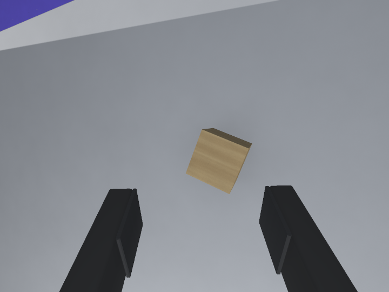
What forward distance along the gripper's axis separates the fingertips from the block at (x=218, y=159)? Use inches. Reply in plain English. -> The forward offset of the block at (x=218, y=159) from the gripper's fingertips along the gripper's pointing direction is 2.3 inches.
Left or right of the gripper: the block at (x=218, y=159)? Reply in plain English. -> From the hand's current position, the block at (x=218, y=159) is to the right.
